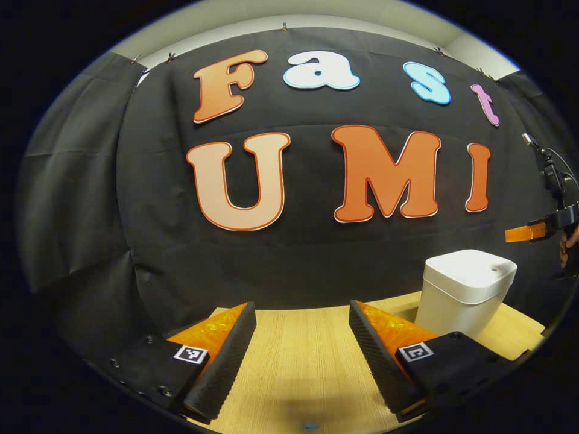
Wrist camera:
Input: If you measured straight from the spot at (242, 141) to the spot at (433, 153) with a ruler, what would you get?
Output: ~567 millimeters
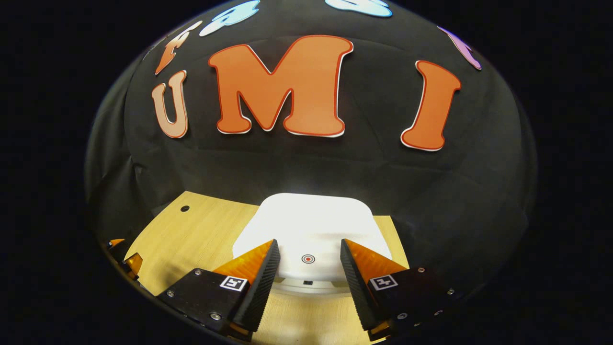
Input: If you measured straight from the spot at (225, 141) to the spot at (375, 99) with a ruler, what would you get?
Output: ~428 millimeters
